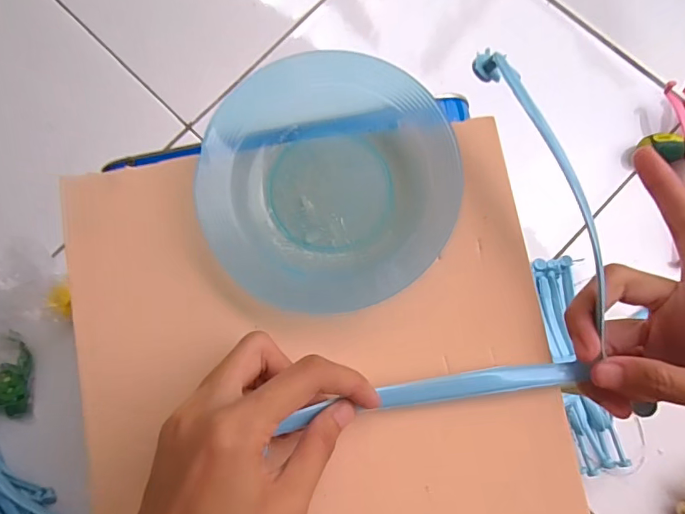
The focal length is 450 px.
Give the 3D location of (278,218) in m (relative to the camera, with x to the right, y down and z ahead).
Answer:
(-0.035, -0.021, 0.241)

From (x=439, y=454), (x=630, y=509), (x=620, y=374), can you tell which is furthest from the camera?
(x=630, y=509)

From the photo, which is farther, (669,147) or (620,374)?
(669,147)

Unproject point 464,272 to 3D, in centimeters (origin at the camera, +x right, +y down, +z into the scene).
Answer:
(6.4, 0.8, 23.5)

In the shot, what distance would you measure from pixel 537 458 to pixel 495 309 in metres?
0.073

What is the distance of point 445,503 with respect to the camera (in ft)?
0.717

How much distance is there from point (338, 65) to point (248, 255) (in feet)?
0.353

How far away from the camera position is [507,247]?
234 mm

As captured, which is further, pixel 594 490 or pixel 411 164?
pixel 594 490

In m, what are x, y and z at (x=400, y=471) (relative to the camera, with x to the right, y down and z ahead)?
(0.028, 0.106, 0.222)

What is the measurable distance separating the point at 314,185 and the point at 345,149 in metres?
0.027

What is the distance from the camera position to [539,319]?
0.229 meters

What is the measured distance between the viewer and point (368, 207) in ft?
0.789

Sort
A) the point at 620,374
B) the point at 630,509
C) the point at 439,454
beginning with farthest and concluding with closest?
the point at 630,509 → the point at 439,454 → the point at 620,374

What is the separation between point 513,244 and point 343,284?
92mm

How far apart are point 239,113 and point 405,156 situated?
0.296ft

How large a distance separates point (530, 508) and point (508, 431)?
3.5 cm

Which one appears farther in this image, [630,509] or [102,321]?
[630,509]

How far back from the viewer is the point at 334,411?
0.207 meters

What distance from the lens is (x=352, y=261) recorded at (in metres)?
0.231

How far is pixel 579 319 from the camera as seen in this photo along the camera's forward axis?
8.34 inches

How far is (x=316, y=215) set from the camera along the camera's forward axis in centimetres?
24.2

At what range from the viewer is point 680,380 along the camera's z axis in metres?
0.189
